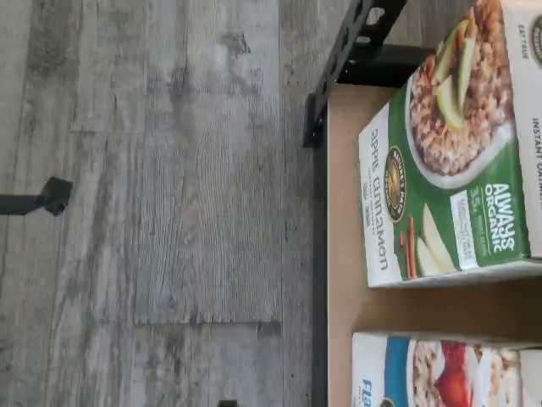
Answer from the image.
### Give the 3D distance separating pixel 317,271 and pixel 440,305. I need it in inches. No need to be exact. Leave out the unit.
4

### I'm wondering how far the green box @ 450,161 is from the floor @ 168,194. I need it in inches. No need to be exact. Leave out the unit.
12

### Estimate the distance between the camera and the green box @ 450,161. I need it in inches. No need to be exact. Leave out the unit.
10

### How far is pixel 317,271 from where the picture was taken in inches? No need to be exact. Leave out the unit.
18

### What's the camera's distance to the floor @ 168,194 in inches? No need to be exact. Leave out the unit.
19

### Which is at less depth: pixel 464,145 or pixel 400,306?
pixel 464,145

